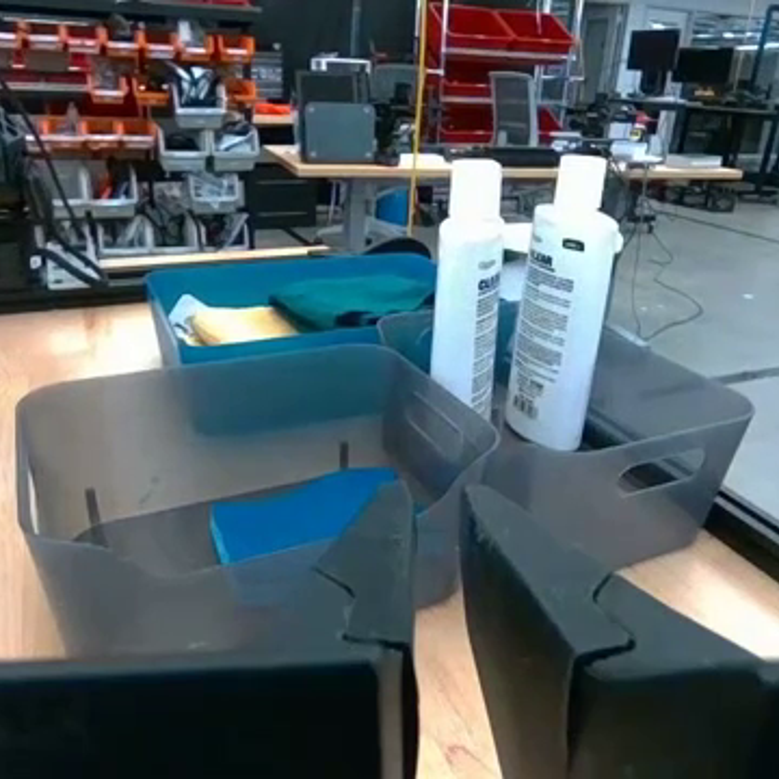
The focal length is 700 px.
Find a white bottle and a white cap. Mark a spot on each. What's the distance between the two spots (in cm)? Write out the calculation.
White bottle: at (576, 236), depth ≈ 40.6 cm
White cap: at (474, 187), depth ≈ 36.5 cm
Difference across the image ≈ 6.7 cm
Depth difference = 40.6 - 36.5 = 4.1 cm
Total distance = sqrt(difference across the image^2 + depth difference^2) = sqrt(6.7^2 + 4.1^2) = 7.9 cm
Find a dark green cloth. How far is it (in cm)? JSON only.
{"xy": [325, 304], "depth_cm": 55.1}
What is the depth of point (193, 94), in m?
2.189
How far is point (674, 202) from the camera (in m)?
5.737
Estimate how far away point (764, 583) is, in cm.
35.0
